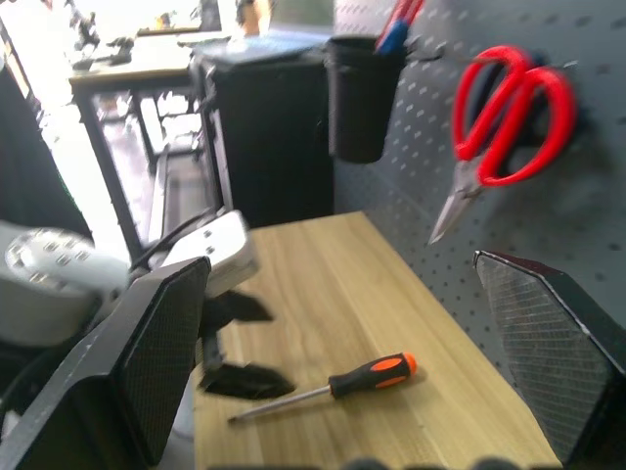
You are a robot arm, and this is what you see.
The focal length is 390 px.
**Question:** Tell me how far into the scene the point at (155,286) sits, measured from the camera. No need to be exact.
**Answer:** 78 millimeters

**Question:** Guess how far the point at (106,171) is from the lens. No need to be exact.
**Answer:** 1246 millimeters

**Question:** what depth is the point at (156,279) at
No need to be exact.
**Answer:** 81 millimeters

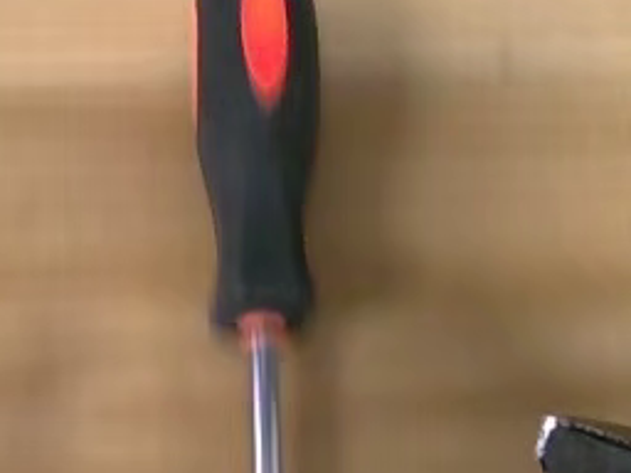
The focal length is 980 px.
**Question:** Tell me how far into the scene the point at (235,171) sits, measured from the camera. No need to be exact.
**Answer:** 165 millimeters

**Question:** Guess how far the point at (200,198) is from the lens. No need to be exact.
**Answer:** 186 millimeters

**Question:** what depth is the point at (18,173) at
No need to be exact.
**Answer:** 185 millimeters

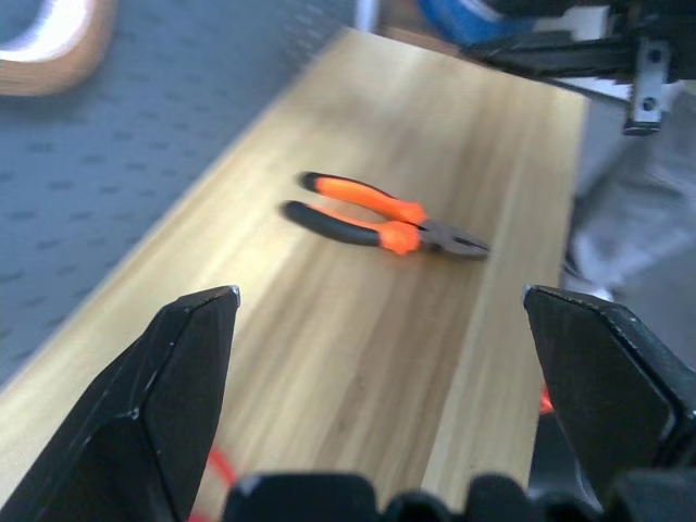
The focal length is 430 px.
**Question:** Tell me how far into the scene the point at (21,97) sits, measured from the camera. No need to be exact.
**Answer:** 189 millimeters

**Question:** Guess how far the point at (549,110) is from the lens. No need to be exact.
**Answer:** 442 millimeters

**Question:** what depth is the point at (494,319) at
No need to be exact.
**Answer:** 289 millimeters

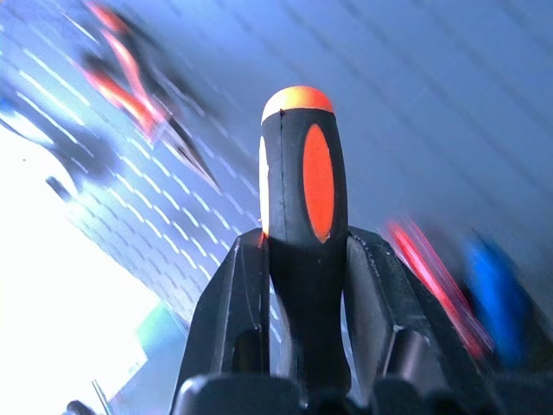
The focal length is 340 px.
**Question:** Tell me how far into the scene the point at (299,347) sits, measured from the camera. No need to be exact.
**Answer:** 89 millimeters

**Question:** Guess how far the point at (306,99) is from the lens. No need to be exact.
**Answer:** 92 millimeters

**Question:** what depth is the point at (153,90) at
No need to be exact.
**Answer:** 286 millimeters

